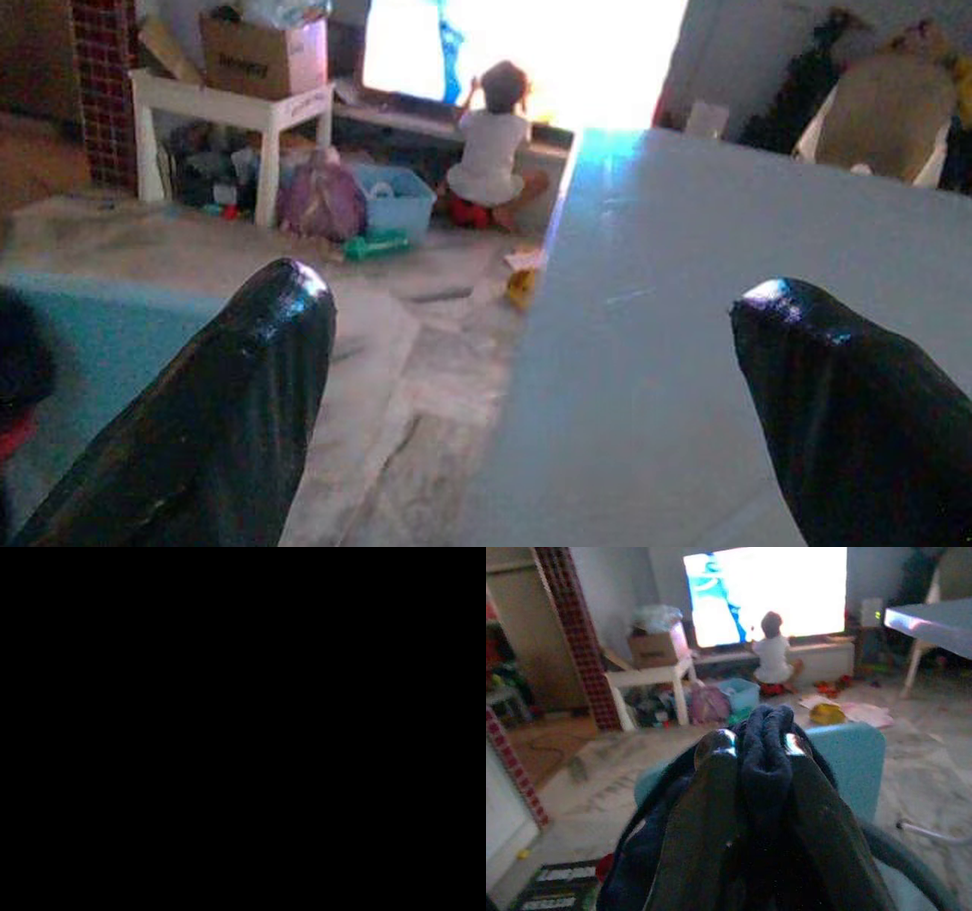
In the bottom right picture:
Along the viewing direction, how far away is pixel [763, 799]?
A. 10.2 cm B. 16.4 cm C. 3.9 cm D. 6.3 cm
D. 6.3 cm
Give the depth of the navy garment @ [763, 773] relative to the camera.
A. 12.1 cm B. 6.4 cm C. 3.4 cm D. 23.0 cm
B. 6.4 cm
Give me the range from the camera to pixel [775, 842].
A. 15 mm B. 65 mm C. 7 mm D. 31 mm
B. 65 mm
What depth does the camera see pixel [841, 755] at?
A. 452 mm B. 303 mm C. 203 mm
A. 452 mm
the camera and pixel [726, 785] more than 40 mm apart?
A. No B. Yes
B. Yes
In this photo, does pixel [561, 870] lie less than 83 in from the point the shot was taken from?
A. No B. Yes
B. Yes
